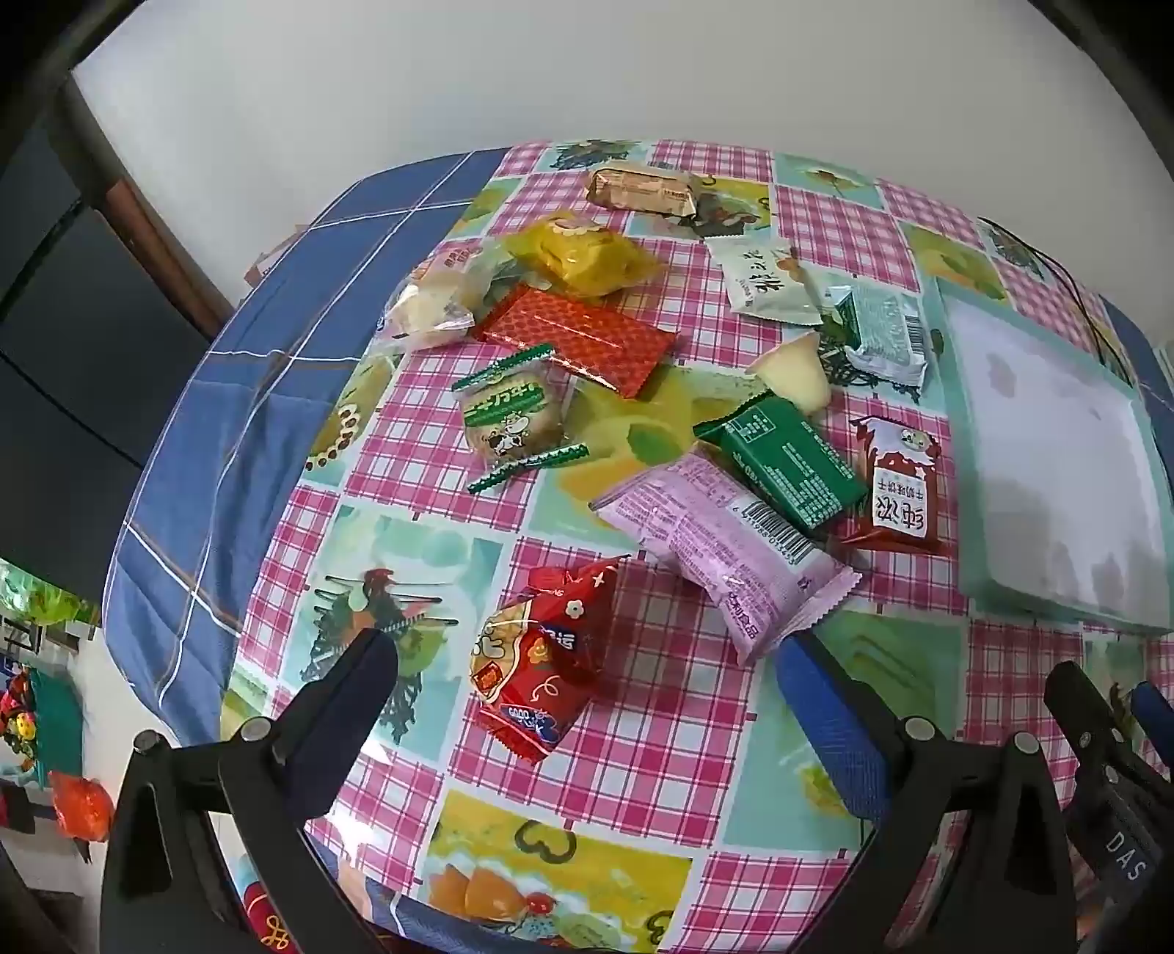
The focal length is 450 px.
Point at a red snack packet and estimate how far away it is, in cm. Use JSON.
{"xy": [540, 665], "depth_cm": 14.3}
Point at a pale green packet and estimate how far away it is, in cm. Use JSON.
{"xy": [885, 335], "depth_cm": 21.3}
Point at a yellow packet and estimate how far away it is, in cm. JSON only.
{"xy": [580, 254], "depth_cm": 24.7}
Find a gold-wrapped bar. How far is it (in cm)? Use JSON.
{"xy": [646, 191], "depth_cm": 28.9}
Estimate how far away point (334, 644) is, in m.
0.210
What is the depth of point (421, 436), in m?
0.257
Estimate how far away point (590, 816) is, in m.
0.159
